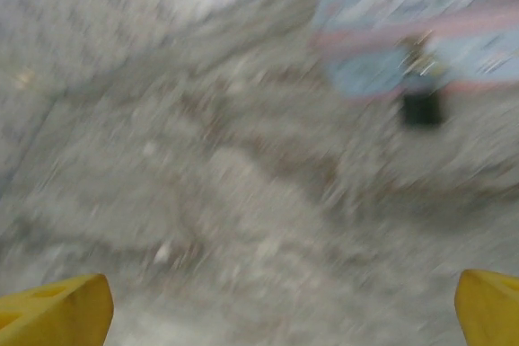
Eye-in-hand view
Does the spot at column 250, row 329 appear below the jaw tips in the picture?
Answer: Yes.
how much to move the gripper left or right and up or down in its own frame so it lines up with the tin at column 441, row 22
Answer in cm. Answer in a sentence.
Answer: To line the gripper up with the tin at column 441, row 22 in its own frame, it should move 10.8 cm right and 5.4 cm up.
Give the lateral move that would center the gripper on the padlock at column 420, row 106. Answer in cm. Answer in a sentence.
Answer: The side-to-side move that centers the gripper on the padlock at column 420, row 106 is 10.8 cm right.
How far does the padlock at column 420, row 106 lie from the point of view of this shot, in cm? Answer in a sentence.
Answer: In this image, the depth of the padlock at column 420, row 106 is roughly 27.1 cm.
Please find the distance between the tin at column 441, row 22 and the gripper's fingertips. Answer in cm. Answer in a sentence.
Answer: The distance separating the tin at column 441, row 22 from the fingertips is 21.7 cm.
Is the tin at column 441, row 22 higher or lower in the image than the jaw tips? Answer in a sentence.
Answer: The tin at column 441, row 22 is higher in the image.
